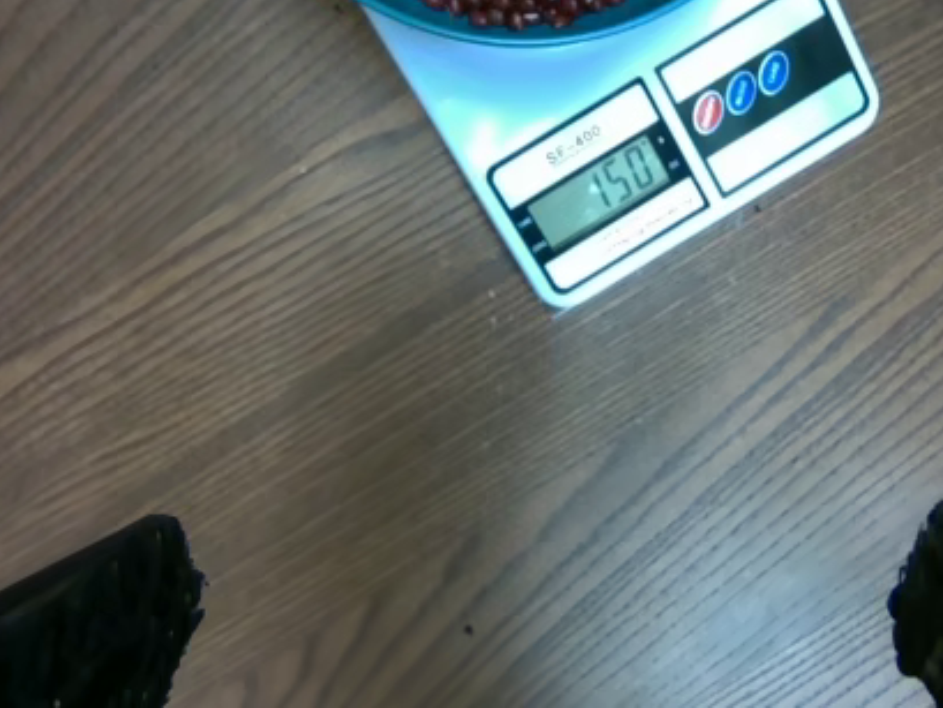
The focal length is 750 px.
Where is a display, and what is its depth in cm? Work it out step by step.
Pixel: (623, 178)
Edges: (540, 231), (659, 157)
Size in pixels = √((659 - 540)² + (231 - 157)²) = 140 px
Real size ≈ 5.4 cm
Distance = focal length × real size / size in pixels = 750 × 5.4 / 140 = 28.9 cm
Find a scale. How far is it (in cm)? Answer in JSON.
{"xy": [623, 132], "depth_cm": 28.0}
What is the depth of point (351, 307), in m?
0.300
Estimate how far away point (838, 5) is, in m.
0.281
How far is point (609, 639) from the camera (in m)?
0.322
